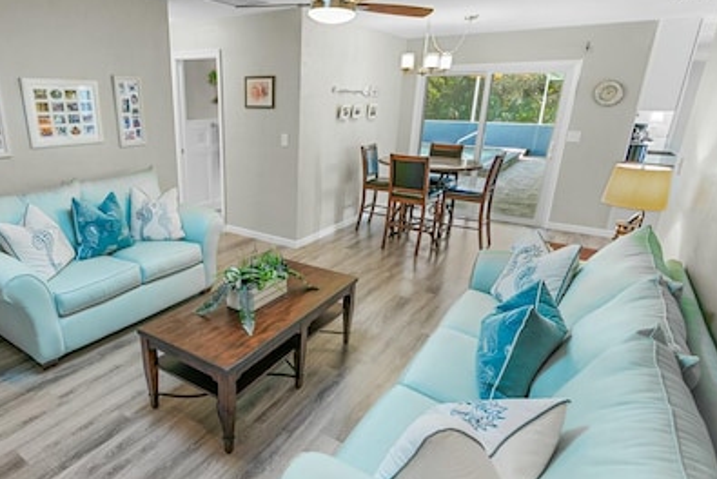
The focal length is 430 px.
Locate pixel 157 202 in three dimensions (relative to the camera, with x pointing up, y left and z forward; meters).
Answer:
(0.28, 1.51, 2.97)

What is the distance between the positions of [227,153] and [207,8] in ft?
4.76

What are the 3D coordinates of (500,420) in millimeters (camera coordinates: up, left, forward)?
(-421, -308, 1086)

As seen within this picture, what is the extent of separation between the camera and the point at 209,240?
3107 millimetres

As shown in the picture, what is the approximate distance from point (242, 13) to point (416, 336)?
3379 mm

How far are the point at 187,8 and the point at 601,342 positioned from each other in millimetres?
4039

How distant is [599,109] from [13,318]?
5.79 m

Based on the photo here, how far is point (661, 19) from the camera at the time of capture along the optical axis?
16.1ft

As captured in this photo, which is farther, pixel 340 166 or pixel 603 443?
pixel 340 166

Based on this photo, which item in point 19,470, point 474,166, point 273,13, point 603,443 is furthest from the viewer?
point 474,166

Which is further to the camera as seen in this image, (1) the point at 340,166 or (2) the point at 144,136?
(1) the point at 340,166

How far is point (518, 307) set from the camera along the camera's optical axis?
1.77 metres

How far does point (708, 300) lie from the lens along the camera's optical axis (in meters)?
1.91

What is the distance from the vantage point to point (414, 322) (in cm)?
323

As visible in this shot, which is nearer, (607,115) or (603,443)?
(603,443)

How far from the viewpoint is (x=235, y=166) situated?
467cm

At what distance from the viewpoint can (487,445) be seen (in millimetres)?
1041

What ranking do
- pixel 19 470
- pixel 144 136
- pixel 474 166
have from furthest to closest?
1. pixel 474 166
2. pixel 144 136
3. pixel 19 470

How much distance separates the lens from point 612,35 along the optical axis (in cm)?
512

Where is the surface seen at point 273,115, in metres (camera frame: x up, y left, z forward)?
(1.25, 0.91, 4.29)

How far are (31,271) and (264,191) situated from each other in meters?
2.74

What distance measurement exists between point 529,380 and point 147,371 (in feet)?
5.38

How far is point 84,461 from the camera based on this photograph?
1.66 metres
